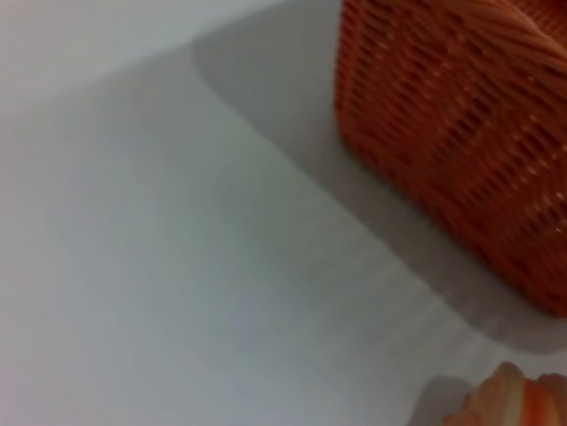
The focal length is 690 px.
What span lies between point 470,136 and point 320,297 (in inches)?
2.90

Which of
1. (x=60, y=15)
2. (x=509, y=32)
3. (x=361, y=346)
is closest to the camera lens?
(x=509, y=32)

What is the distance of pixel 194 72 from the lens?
0.934 ft

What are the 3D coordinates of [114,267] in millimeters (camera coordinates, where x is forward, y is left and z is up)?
(214, 52, -17)

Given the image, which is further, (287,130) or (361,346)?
(287,130)

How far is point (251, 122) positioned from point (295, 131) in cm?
1.9

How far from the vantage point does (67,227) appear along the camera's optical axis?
21.8 centimetres

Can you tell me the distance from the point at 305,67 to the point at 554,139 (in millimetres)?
136

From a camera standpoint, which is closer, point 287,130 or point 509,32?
point 509,32

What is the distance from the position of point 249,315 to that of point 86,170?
74 millimetres

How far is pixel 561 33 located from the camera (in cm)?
39.8

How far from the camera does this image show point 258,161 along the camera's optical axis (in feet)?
0.87

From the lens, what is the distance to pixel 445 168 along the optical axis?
245mm

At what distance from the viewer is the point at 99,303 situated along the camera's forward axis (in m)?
0.20

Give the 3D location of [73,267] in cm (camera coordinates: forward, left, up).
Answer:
(21.0, 6.3, -1.6)

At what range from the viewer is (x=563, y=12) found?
1.344 feet

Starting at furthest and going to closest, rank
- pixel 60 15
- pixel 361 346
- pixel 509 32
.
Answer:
pixel 60 15
pixel 361 346
pixel 509 32

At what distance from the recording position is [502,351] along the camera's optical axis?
0.804ft

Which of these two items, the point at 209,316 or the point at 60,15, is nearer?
the point at 209,316

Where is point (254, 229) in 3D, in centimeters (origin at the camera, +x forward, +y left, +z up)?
(24.2, 1.0, -0.6)

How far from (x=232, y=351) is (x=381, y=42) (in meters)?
0.11

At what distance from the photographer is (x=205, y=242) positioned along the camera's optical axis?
0.23m
